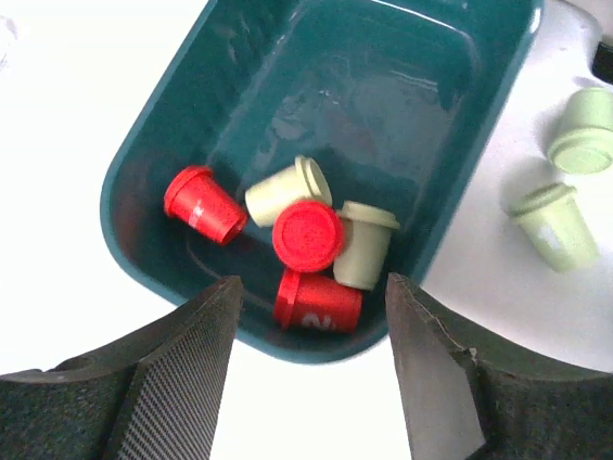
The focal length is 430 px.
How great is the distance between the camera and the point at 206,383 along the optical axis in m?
0.109

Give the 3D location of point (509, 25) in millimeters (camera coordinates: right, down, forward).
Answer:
(107, -108, 222)

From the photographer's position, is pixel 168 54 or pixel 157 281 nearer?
pixel 157 281

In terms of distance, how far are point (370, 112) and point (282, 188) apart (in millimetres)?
84

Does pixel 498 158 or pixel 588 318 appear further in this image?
pixel 498 158

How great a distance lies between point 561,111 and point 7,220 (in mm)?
368

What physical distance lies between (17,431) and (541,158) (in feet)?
0.909

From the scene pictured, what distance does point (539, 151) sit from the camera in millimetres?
254

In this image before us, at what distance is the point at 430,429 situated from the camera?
93mm

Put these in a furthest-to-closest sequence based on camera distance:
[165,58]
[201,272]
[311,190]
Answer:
[165,58], [201,272], [311,190]

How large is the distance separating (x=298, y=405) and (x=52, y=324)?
6.44 inches

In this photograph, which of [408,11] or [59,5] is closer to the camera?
[408,11]

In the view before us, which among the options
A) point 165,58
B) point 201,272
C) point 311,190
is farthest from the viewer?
point 165,58

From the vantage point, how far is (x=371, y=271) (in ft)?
0.723

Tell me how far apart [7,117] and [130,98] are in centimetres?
9.5

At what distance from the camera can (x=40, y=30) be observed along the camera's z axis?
1.059 feet

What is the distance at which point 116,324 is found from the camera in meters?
0.262

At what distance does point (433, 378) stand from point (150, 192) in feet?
0.620

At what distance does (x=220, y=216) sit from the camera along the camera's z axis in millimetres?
240

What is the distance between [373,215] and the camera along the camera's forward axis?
8.75 inches

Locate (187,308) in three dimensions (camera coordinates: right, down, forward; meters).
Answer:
(-0.031, 0.021, 0.112)

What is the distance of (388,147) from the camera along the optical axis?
26.3 centimetres

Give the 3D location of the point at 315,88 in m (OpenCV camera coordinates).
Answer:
(0.006, -0.093, 0.280)
